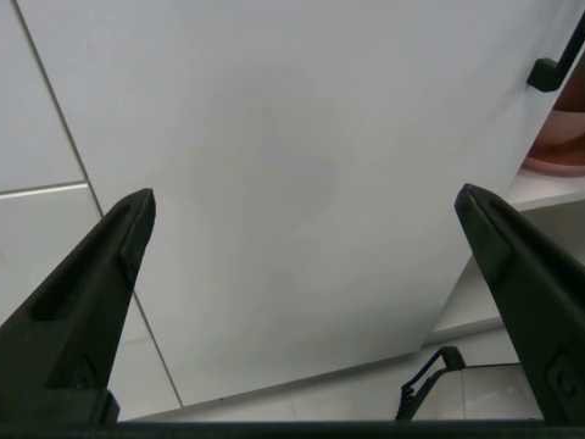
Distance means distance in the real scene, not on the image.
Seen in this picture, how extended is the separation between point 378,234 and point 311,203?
0.289 feet

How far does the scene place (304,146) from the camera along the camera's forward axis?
0.893 feet

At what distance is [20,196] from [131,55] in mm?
114

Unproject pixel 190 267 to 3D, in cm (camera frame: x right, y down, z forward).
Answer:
(-8.3, 3.9, 31.8)

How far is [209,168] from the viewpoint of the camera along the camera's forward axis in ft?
0.852

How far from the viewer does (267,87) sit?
23.4 centimetres

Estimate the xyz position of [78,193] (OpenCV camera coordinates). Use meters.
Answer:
(-0.134, -0.016, 0.243)

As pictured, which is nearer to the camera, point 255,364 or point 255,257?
point 255,257

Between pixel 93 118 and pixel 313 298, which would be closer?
pixel 93 118

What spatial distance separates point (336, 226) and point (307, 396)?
39.7 centimetres

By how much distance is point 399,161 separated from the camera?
0.310 metres

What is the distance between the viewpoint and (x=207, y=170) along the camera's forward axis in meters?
0.260

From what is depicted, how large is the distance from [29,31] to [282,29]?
0.400 feet

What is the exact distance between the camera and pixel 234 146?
0.837 feet

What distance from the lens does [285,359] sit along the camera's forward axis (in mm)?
481

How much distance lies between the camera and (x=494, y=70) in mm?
277

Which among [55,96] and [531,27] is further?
[531,27]

